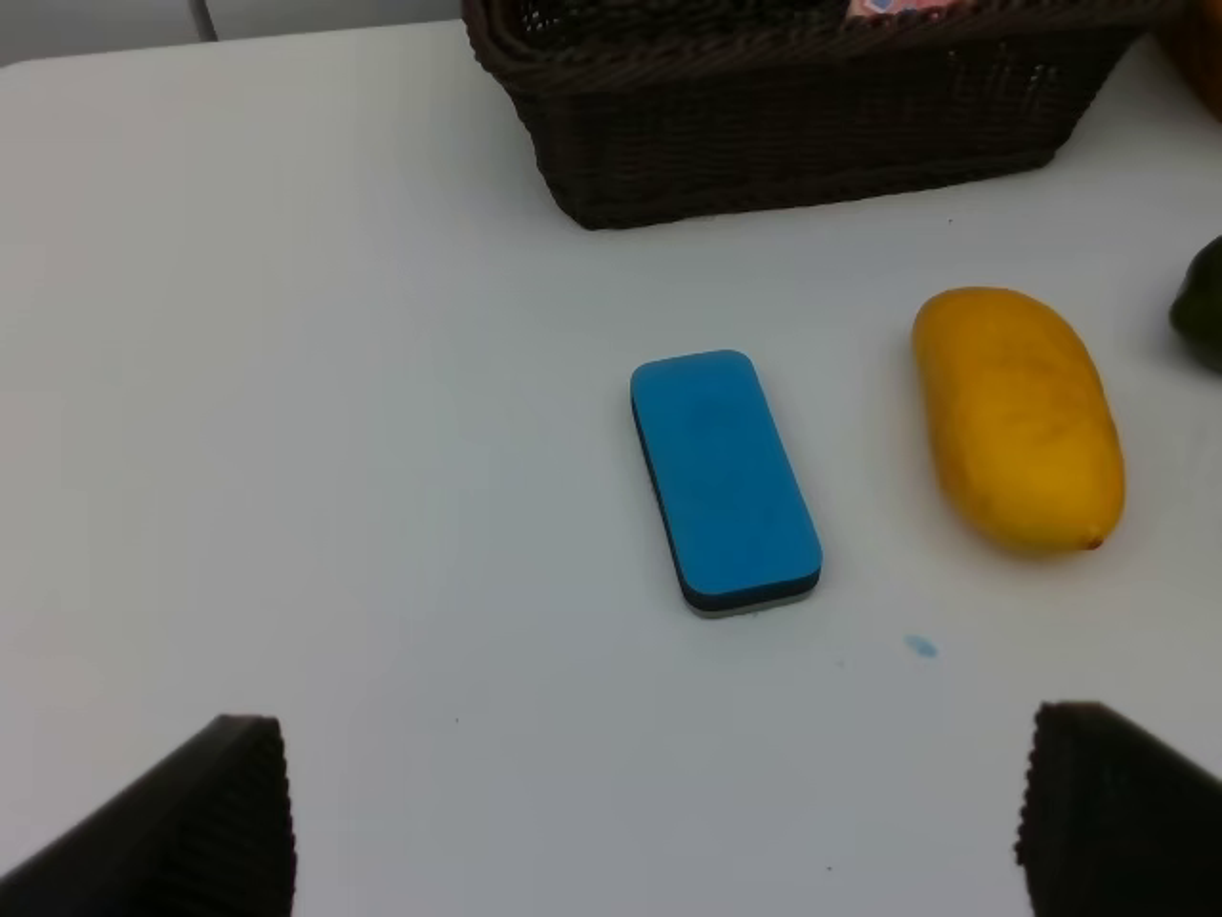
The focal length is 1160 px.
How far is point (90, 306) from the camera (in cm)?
50.4
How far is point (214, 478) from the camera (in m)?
0.447
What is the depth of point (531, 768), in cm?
37.3
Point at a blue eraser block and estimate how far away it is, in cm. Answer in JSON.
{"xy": [724, 480], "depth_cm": 41.7}
